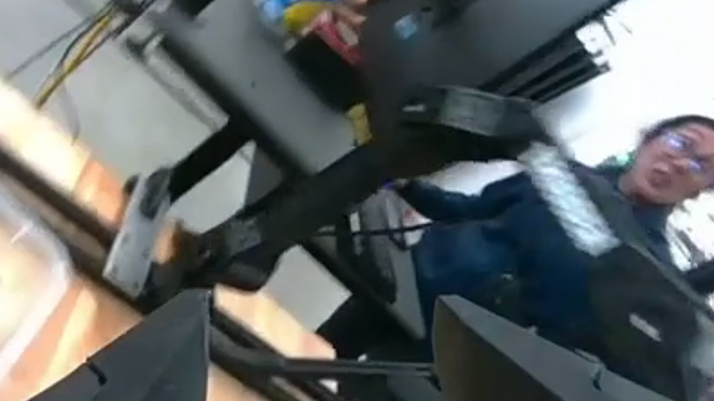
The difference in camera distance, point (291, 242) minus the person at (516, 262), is -0.75 m.
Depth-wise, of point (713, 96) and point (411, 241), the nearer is point (411, 241).
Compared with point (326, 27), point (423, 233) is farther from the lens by 0.34 m.
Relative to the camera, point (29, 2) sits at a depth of 2.28 m.
